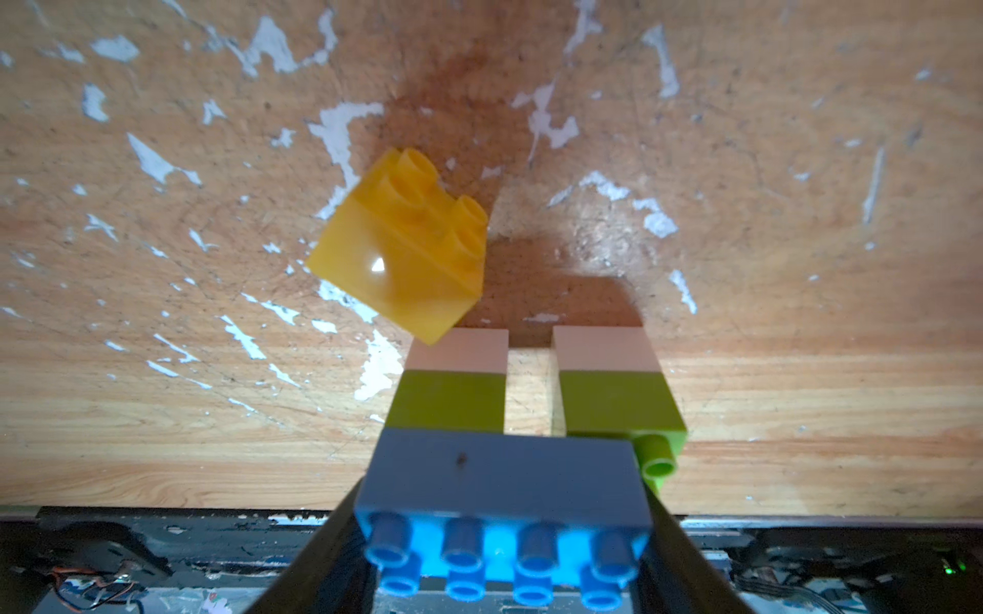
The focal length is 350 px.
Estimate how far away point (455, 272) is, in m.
0.07
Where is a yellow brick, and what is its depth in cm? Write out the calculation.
Position in the image: (397, 220)
Opposite edges: (345, 199), (482, 284)
Size in pixels = √((482 - 345)² + (284 - 199)²) = 161 px
Real size ≈ 3.1 cm
Distance = focal length · real size / size in pixels = 350 · 3.1 / 161 = 6.7 cm
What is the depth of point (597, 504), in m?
0.07
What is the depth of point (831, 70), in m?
0.08
